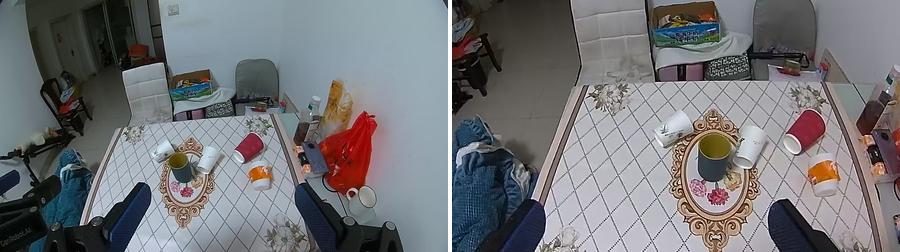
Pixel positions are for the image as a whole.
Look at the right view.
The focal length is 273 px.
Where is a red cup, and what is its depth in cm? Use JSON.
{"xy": [805, 129], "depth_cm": 63.0}
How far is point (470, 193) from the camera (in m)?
0.84
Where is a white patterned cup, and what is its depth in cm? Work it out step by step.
Pixel: (674, 127)
Edges: (656, 140), (690, 119)
Apparent span = √((690 − 656)² + (140 − 119)²) = 40 px
Actual span ≈ 10.2 cm
Distance = focal length × actual span ÷ apparent span = 273 × 10.2 ÷ 40 = 69.6 cm
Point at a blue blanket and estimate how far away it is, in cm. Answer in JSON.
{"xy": [458, 198], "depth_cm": 83.0}
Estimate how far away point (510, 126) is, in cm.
186.1
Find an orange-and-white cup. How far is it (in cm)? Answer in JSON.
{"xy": [823, 174], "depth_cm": 54.2}
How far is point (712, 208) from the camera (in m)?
0.58
